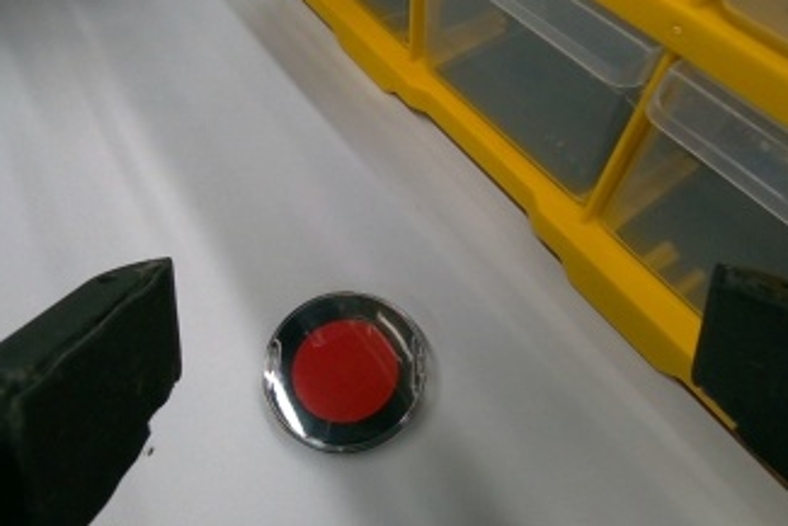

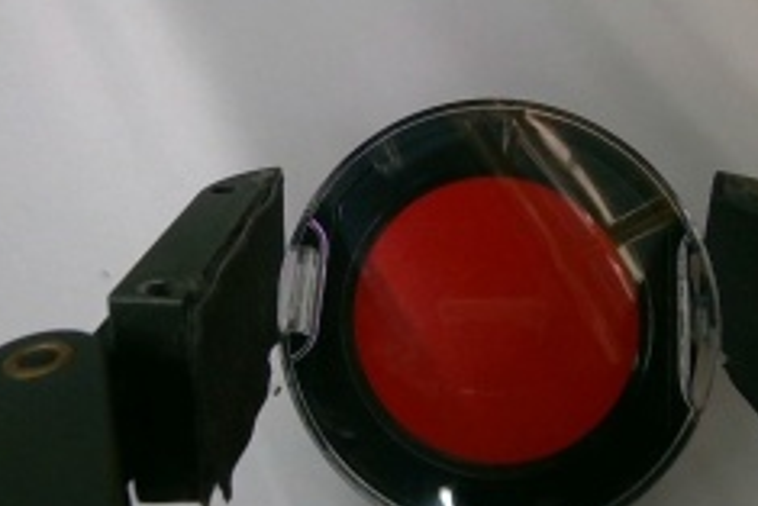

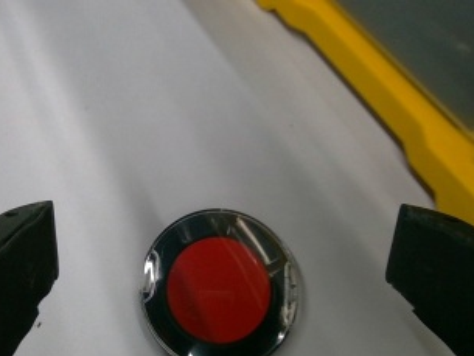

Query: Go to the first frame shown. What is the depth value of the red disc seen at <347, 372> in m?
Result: That's 0.200 m.
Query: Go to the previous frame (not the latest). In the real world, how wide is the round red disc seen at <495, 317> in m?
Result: The round red disc seen at <495, 317>: about 0.033 m.
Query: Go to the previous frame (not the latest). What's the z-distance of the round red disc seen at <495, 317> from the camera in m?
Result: The depth is 0.084 m.
